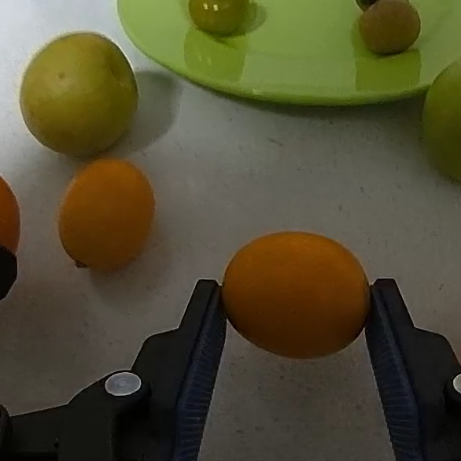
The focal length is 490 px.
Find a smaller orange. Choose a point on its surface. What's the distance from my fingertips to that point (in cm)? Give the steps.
Where the fingertips would meet: at (298, 295), depth: about 12.9 cm
Smaller orange: at (296, 290), depth: about 10.5 cm
Forward = object depth - fingertip depth = 10.5 - 12.9 = -2.4 cm
Right of the fingertips: about -0.1 cm
Down from the fingertips: about -0.8 cm
Straight-line distance = sqrt(forward^2 + right^2 + down^2) = sqrt((-2.4)^2 + (-0.1)^2 + (-0.8)^2) = 2.5 cm
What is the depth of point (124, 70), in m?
0.178
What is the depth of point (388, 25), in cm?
21.2
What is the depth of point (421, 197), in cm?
18.1
